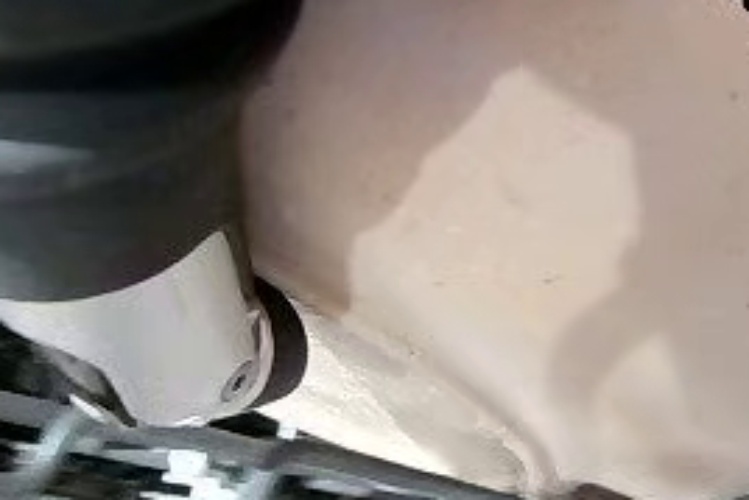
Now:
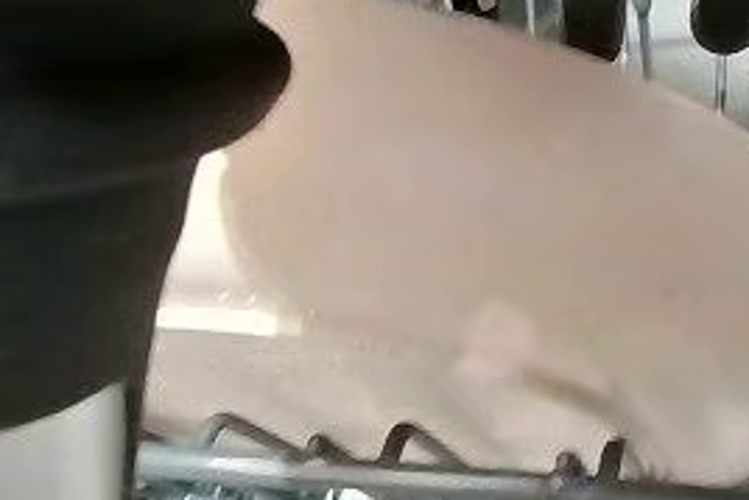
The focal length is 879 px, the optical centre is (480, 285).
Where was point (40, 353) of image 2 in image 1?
on the gripper
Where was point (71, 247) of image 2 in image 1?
on the gripper
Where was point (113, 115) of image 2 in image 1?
on the gripper
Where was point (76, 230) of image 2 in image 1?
on the gripper
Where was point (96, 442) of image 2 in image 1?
on the gripper
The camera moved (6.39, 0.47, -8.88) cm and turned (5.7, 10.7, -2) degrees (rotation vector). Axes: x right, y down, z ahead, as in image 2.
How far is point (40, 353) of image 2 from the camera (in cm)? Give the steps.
Same point in image 1: it moves with the camera, so can't triangulate
Depth ≈ 7.3 cm
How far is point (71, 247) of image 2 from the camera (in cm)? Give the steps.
Same point in image 1: it moves with the camera, so can't triangulate
Depth ≈ 6.8 cm
